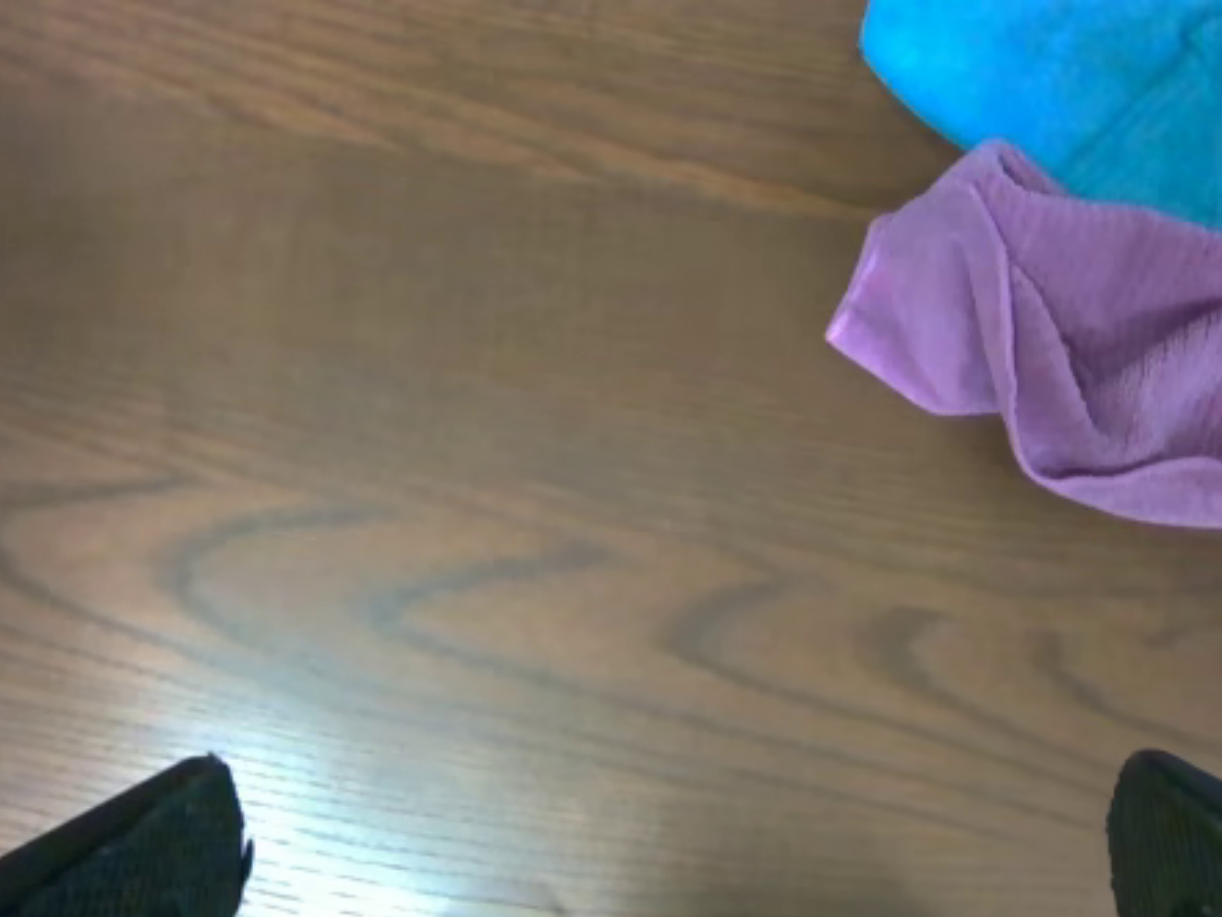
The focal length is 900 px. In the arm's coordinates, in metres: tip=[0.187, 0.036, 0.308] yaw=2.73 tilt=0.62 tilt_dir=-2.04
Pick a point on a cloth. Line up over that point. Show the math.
Cloth: pixel (1165, 344)
Spot straight below the gripper: (639, 703)
Offset right in the picture ≈ 0.235 m
Offset up in the picture ≈ 0.159 m
Picture right, in the arm's axes = (cos(yaw), sin(yaw)) = (cos(2.73), sin(2.73)) = (-0.916, 0.400)
Picture up, in the arm's axes = (-sin(yaw), cos(yaw)) = (-0.400, -0.916)
Move = offset right * picture right + offset up * picture up = 0.235 * (-0.916, 0.400) + 0.159 * (-0.400, -0.916) = (-0.279, -0.052) m
Target = tip + move = (0.187, 0.036) + (-0.279, -0.052) = (-0.092, -0.016) m
Distance to move = sqrt((-0.279)^2 + (-0.052)^2) = 0.284 m
Lined up to begin with (within 0.02 m)? 0.284 >= 0.02, so no
